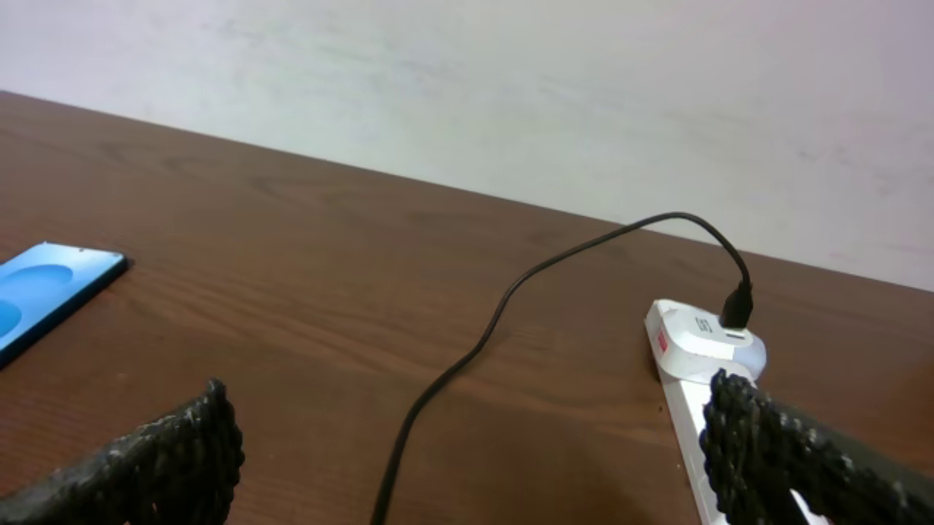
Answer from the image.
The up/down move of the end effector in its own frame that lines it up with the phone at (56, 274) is 85 mm down.
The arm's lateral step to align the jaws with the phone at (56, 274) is 306 mm left.
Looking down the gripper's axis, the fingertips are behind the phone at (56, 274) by 241 mm.
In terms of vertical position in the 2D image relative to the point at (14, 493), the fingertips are further up.
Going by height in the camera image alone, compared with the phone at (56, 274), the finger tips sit lower.
